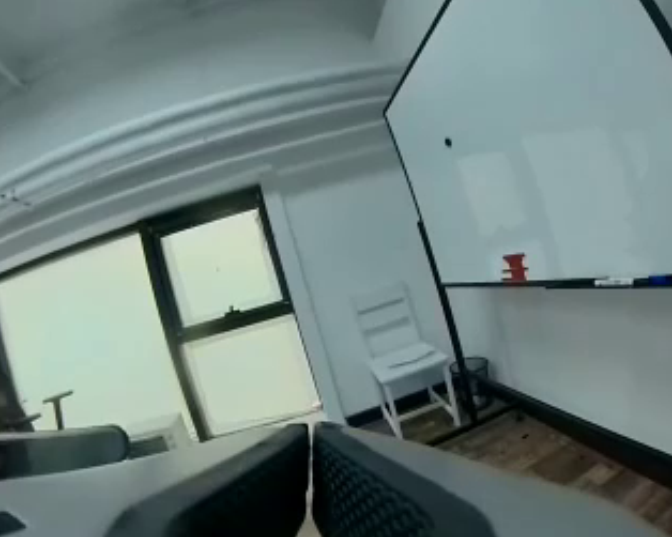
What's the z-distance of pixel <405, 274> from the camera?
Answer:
roughly 2.12m
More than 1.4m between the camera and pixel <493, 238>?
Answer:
no
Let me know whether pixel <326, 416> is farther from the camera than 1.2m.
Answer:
yes
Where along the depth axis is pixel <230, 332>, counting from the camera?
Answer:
roughly 2.23m
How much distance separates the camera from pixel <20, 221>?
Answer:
roughly 1.76m
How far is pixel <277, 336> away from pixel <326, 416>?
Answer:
roughly 0.65m
